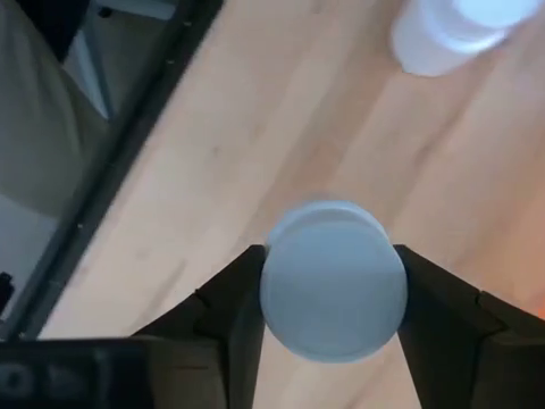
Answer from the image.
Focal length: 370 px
How much further away from here is pixel (393, 43) than pixel (383, 319)?
(1) 10.2 cm
(2) 5.5 cm
(1) 10.2 cm
Work out how far the white pill bottle near (334, 282) is from the camera's viewpoint.
(1) 4.8 cm
(2) 2.7 cm
(3) 8.7 cm
(4) 15.8 cm
(3) 8.7 cm
What's the distance from my viewpoint to pixel (236, 139)?
(1) 13.7 cm
(2) 20.5 cm
(3) 9.2 cm
(2) 20.5 cm
What's the z-distance of pixel (409, 345) from the camera?
(1) 8.9 cm
(2) 18.1 cm
(1) 8.9 cm
From where this photo was taken, how far away is the round cap near (334, 238)?
(1) 14.0 cm
(2) 8.7 cm
(3) 5.4 cm
(4) 22.5 cm
(2) 8.7 cm
Compute the depth of pixel (130, 19) in camera coordinates.
(1) 94.5 cm
(2) 51.0 cm
(3) 175.0 cm
(4) 27.6 cm
(1) 94.5 cm
Tell me if pixel (336, 240) is nearer to the camera than 16 cm.
(1) No
(2) Yes
(2) Yes
From the camera, how far is pixel (26, 120)?
(1) 26.6 cm
(2) 43.5 cm
(2) 43.5 cm
